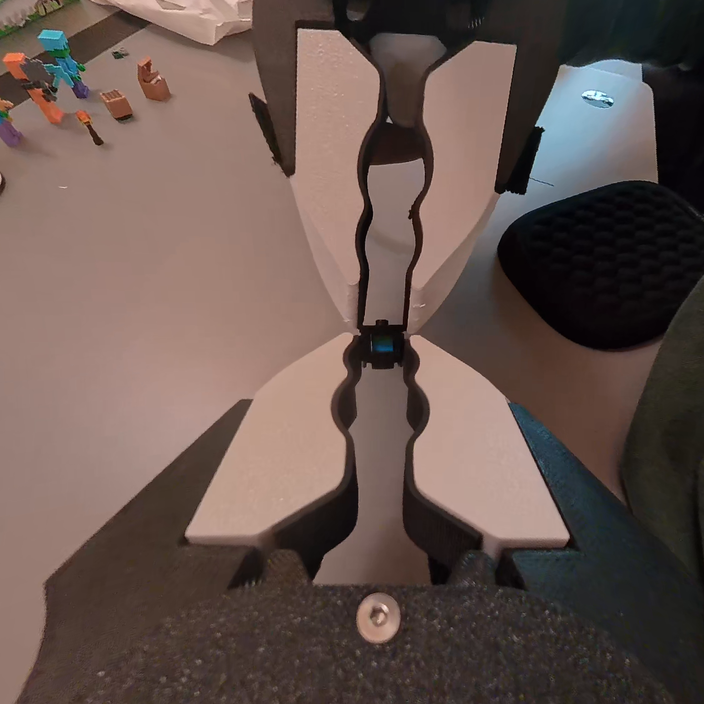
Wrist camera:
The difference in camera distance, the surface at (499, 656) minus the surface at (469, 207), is -8 cm.
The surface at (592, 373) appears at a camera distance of 22 cm.
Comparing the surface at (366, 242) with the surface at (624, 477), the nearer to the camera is the surface at (624, 477).
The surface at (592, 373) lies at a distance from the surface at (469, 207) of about 17 cm.
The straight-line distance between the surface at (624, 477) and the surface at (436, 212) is 18 cm.
